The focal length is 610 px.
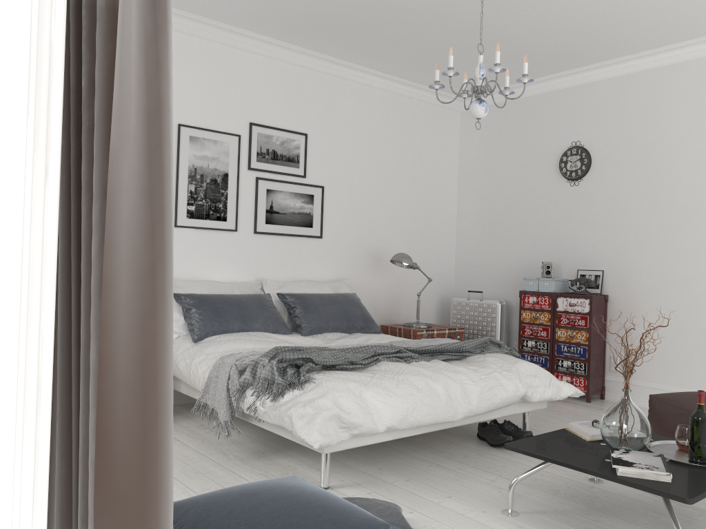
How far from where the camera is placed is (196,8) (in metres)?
4.65

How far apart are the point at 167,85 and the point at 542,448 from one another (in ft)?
8.17

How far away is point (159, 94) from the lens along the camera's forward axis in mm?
754

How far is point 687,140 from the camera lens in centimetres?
500

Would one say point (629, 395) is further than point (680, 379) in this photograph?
No

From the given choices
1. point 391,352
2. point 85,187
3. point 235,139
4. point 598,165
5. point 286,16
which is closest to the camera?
point 85,187

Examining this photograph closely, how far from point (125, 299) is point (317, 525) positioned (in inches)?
46.6

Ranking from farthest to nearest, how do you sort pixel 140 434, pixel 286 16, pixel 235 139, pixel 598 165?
pixel 598 165
pixel 235 139
pixel 286 16
pixel 140 434

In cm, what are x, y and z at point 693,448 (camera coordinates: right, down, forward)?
(147, 79, 263)

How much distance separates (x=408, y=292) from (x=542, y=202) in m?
1.63

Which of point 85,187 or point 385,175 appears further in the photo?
point 385,175

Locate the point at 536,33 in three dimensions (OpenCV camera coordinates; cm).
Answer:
(147, -185, 490)

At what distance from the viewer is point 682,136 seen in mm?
5027

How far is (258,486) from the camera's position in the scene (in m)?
1.88

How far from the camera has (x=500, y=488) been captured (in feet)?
10.2

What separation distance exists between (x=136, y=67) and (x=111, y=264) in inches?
9.4

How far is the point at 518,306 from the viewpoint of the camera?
6.21m

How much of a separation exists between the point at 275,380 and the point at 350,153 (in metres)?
3.24

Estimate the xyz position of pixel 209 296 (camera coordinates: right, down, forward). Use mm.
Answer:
(-1048, 235, 4478)

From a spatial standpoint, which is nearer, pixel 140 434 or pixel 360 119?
pixel 140 434

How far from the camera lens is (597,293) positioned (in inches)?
217

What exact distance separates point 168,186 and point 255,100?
469 cm

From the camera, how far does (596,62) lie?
5.51 metres
